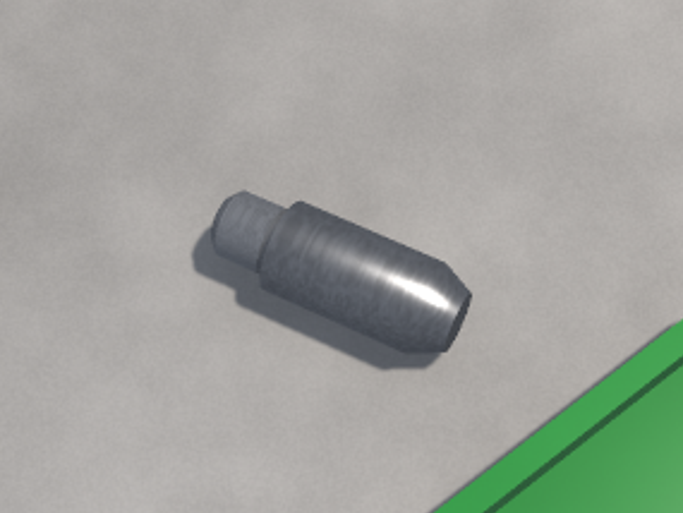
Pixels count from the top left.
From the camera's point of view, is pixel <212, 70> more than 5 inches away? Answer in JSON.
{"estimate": true}
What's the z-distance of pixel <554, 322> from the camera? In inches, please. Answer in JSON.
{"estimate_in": 9.9}
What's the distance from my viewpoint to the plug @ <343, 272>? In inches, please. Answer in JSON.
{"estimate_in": 9.4}
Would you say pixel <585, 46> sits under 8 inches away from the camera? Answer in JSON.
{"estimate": false}
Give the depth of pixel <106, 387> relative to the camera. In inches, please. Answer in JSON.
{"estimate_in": 10.0}
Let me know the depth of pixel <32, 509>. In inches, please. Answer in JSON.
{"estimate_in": 9.6}
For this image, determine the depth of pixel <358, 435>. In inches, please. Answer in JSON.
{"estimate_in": 9.7}
